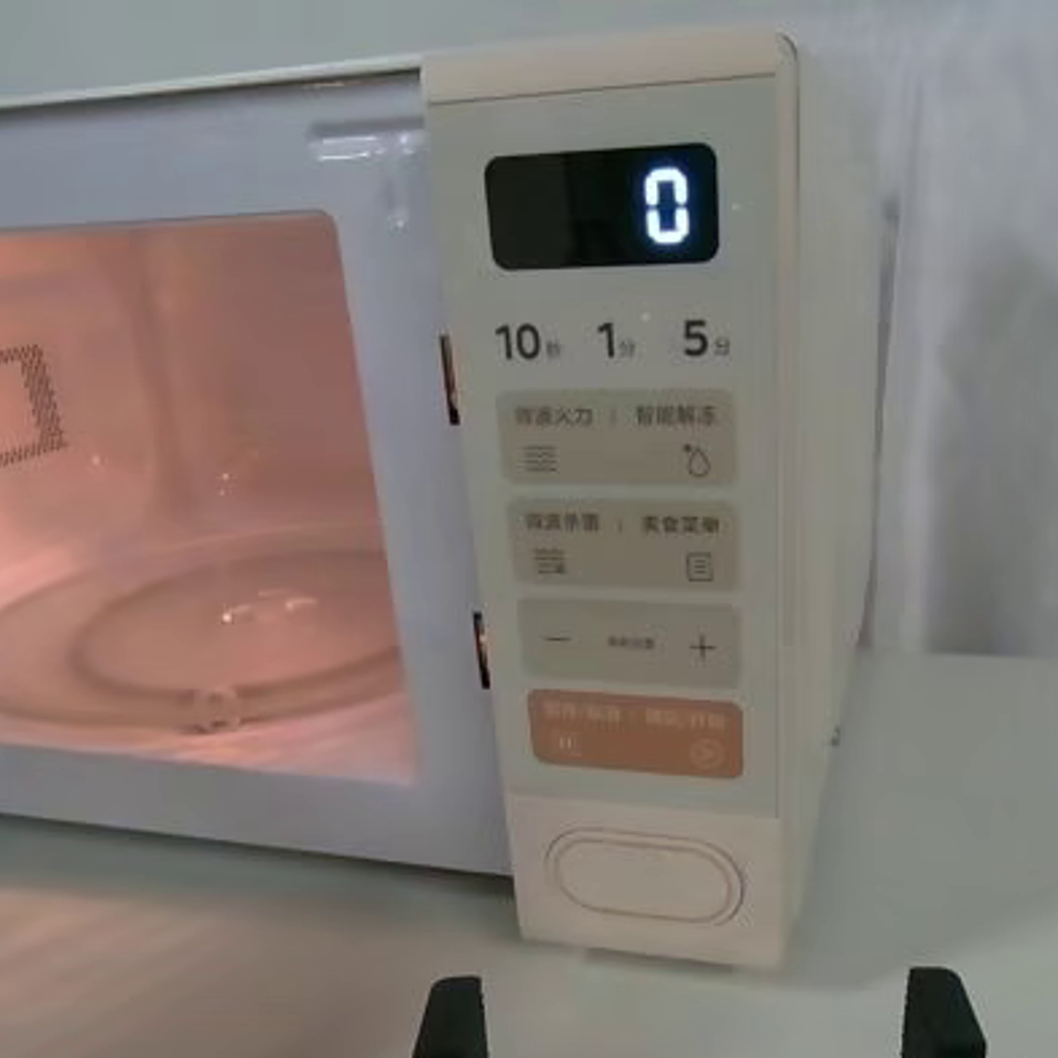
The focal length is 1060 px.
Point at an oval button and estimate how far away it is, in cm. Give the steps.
Location: (612, 873)
Opposite edges: (551, 867), (741, 886)
Size in pixels = sqrt((741 - 551)**2 + (886 - 867)**2) = 191 px
Real size ~ 5.6 cm
Depth = focal length * real size / size in pixels = 1060 * 5.6 / 191 = 31.1 cm
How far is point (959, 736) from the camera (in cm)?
45.8
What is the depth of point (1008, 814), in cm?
40.0
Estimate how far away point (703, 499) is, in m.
0.26
